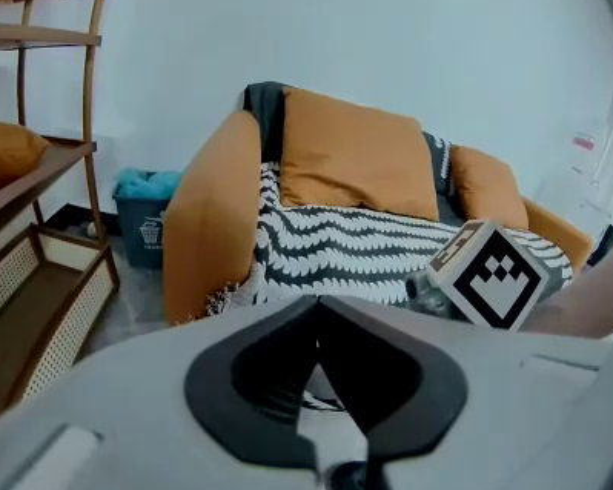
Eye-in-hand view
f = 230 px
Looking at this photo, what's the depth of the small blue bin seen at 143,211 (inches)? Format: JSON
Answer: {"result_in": 24.2}
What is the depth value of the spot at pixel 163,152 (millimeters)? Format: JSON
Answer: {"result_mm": 713}
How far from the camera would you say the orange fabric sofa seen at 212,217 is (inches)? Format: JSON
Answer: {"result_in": 7.9}
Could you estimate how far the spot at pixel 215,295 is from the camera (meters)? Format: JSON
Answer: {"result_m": 0.241}
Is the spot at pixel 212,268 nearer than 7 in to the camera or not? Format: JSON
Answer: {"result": false}
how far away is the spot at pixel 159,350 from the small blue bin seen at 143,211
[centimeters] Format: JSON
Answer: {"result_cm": 71.2}
